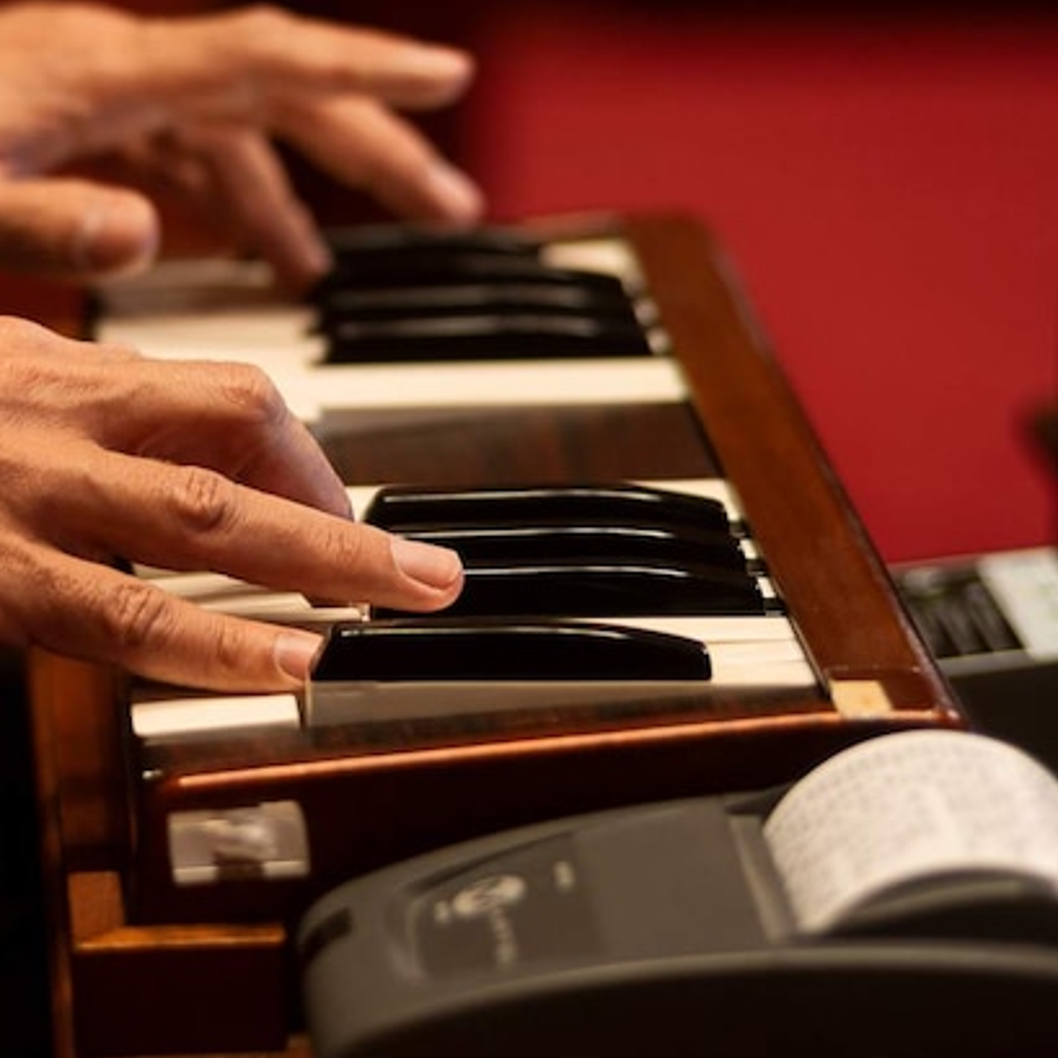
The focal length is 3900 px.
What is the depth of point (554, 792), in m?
0.92
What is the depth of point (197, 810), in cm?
91.2
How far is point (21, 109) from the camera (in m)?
1.23
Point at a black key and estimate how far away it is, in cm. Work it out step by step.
Location: (505, 650)
Opposite edges: (324, 650), (707, 655)
Size in the image = √((707 - 324)² + (655 - 650)²) = 383 px
Actual size ≈ 9.1 cm
Distance = focal length × actual size / size in the image = 3900 × 9.1 / 383 = 92.7 cm
